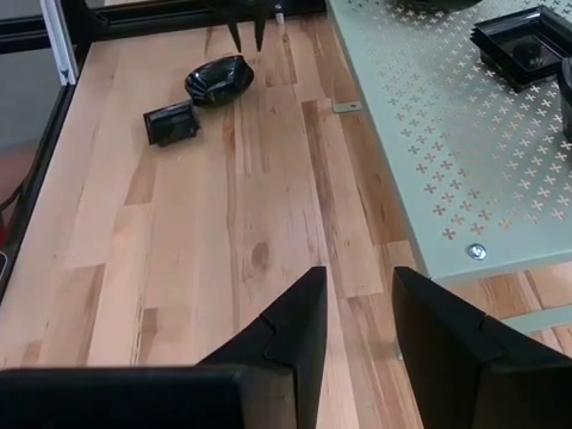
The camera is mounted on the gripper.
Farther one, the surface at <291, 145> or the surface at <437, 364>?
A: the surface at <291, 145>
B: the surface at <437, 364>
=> A
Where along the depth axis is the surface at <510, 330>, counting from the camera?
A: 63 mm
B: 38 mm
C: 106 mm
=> A
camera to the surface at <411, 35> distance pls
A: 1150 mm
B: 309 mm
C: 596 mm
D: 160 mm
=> B
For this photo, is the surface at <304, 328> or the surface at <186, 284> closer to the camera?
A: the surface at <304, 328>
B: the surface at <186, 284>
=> A
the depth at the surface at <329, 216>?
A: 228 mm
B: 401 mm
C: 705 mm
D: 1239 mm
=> B
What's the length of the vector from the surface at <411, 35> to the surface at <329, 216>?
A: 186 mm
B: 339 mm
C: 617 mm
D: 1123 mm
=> A
